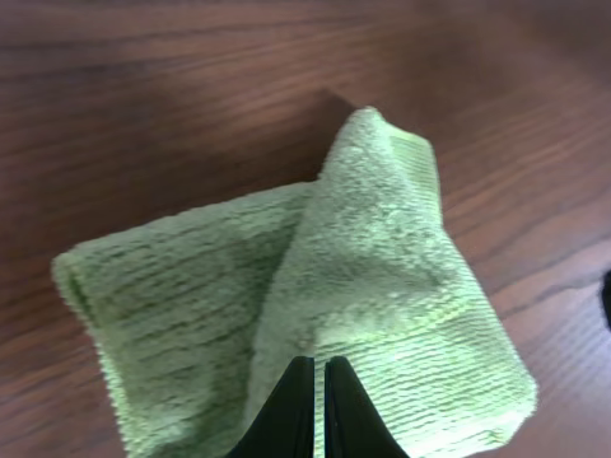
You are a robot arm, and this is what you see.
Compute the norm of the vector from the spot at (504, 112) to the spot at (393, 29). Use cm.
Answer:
8.1 cm
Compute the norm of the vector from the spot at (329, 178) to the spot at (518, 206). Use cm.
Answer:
14.8 cm
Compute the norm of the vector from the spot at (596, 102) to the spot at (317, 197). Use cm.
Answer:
25.2 cm
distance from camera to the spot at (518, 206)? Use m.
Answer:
0.228 m
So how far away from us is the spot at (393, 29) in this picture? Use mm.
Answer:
218 mm
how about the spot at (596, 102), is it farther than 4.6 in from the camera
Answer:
yes
